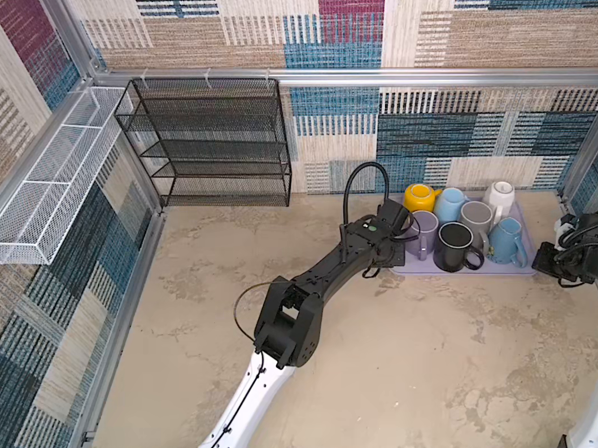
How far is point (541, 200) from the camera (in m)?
1.22
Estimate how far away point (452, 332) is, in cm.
95.9
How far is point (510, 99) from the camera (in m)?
1.05
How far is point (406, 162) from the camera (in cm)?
119.3
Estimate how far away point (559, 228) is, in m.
1.01
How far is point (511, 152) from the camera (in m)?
1.18
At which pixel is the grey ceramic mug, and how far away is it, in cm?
(479, 215), 103.0 cm
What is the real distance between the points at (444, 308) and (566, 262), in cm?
27.9
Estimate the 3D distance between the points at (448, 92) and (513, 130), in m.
0.22
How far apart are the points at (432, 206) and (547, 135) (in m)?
0.36
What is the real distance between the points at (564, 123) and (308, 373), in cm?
89.0
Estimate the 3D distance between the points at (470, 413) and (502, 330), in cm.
21.0
